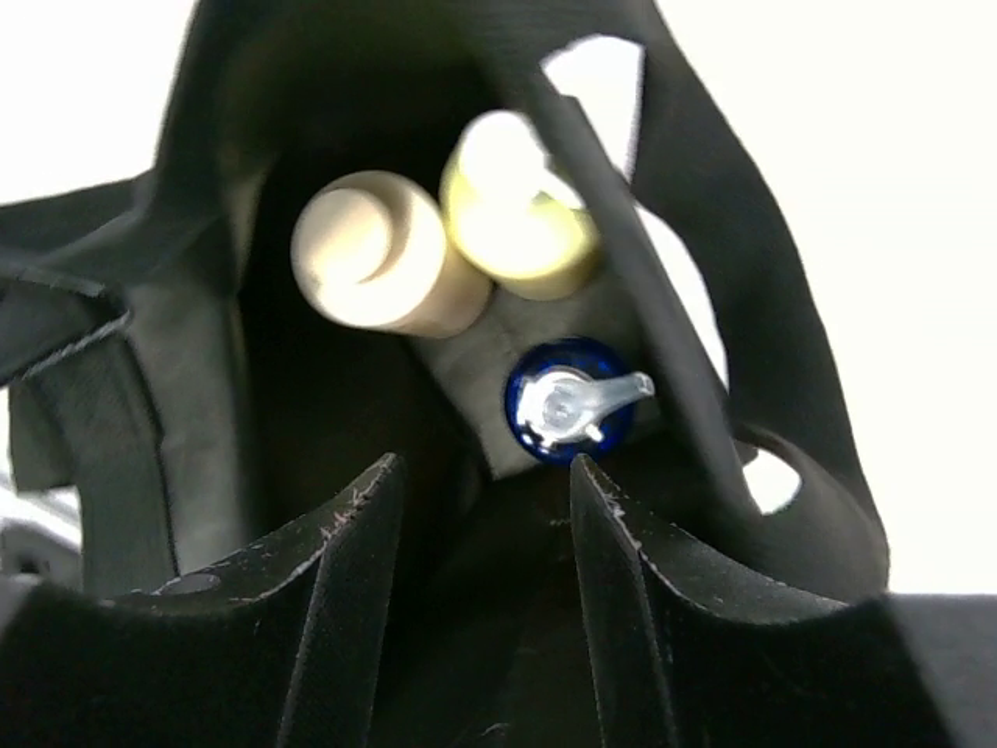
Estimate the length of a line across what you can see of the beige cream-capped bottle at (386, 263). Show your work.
Actual size ≈ 6.8 cm
Edges: (319, 312), (443, 224)
Apparent size = √((443 − 319)² + (312 − 224)²) = 152 px
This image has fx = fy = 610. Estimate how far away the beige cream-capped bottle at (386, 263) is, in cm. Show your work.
Depth = focal length × actual size / apparent size = 610 × 6.8 / 152 = 27.3 cm
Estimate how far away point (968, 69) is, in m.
0.342
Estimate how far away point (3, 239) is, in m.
0.196
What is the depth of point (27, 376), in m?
0.194
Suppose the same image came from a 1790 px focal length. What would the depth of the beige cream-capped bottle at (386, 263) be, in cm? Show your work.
Depth = focal length × actual size / apparent size = 1790 × 6.8 / 152 = 80.1 cm
